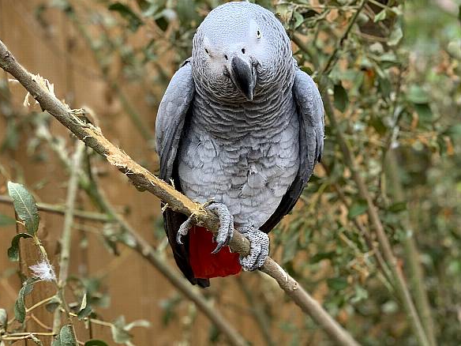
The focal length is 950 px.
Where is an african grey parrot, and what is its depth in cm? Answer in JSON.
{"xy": [236, 137], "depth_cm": 93.0}
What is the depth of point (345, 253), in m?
1.158
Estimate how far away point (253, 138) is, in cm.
93.5
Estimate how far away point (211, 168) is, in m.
0.949
